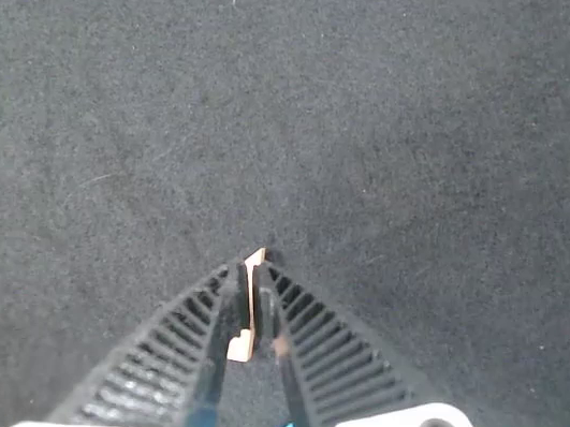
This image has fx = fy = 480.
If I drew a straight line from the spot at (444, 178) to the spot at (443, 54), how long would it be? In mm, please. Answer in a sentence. Taking depth into account, the spot at (444, 178) and the spot at (443, 54) are 41 millimeters apart.
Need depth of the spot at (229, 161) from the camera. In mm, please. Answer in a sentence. Relative to the camera, the spot at (229, 161) sits at a depth of 166 millimeters.
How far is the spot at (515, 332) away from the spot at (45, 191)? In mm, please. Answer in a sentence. From the spot at (515, 332) to the spot at (45, 191) it is 164 millimeters.
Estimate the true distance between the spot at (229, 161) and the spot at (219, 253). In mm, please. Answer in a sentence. The direct distance between the spot at (229, 161) and the spot at (219, 253) works out to 31 millimeters.
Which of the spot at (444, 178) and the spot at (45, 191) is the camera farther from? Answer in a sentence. Of the spot at (444, 178) and the spot at (45, 191), the camera is farther from the spot at (45, 191).
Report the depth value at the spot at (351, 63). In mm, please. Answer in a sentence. As far as I can tell, the spot at (351, 63) is 162 millimeters from the camera.
